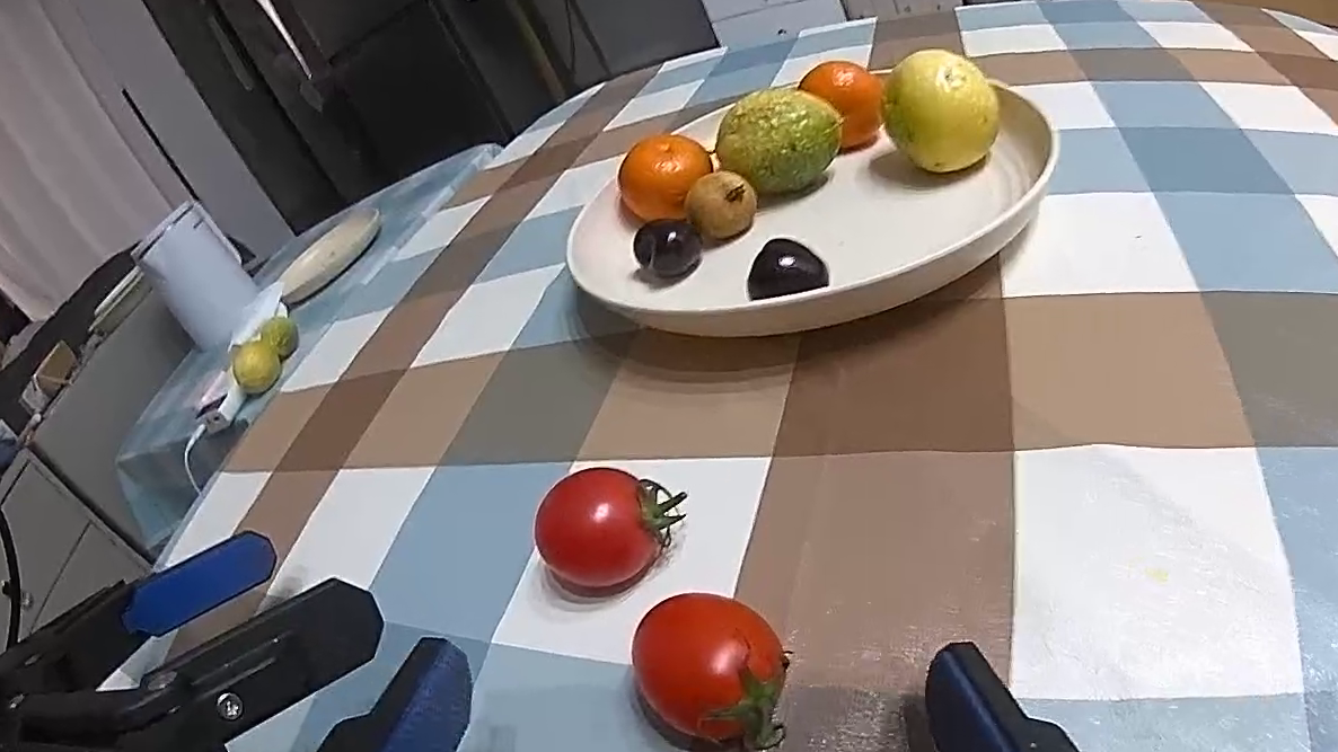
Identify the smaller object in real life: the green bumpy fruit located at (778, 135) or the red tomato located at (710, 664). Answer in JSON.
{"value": "red tomato"}
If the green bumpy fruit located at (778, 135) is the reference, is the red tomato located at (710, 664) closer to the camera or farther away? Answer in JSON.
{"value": "closer"}
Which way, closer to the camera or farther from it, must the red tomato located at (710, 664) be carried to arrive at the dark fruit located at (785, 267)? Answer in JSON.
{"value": "farther"}
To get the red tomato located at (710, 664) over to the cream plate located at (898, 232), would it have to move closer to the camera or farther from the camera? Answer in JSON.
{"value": "farther"}
